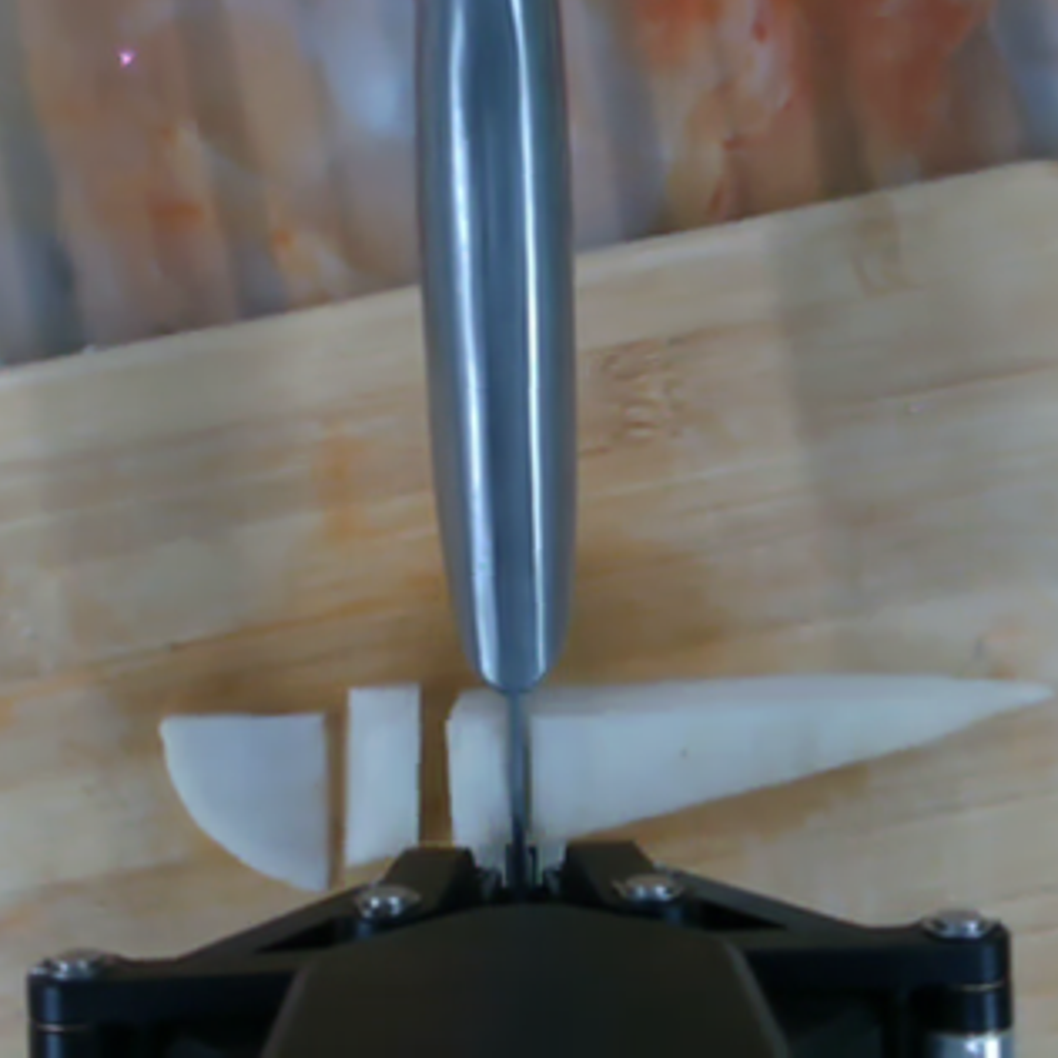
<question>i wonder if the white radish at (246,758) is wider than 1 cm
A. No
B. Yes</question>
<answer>B</answer>
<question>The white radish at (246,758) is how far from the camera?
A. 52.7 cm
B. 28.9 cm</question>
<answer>B</answer>
